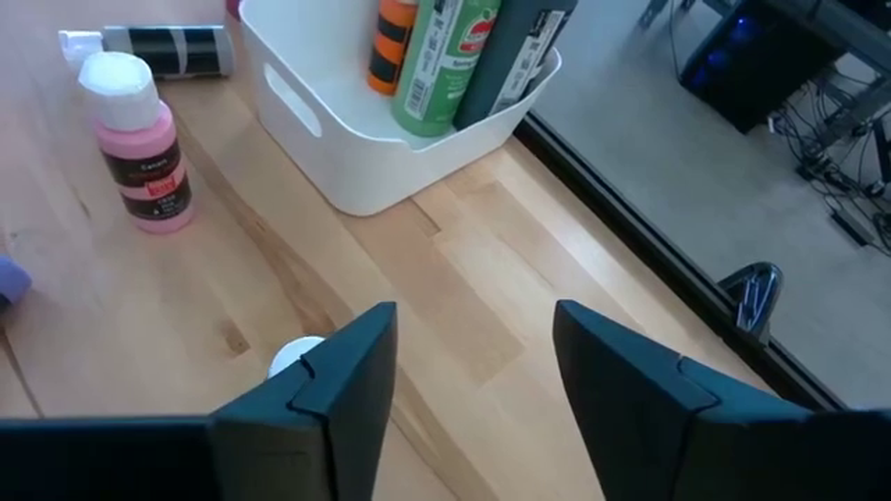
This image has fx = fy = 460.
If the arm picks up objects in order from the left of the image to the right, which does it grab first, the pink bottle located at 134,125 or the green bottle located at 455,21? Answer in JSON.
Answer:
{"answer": "the pink bottle"}
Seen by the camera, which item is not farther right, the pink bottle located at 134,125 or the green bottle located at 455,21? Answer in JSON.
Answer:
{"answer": "the pink bottle"}
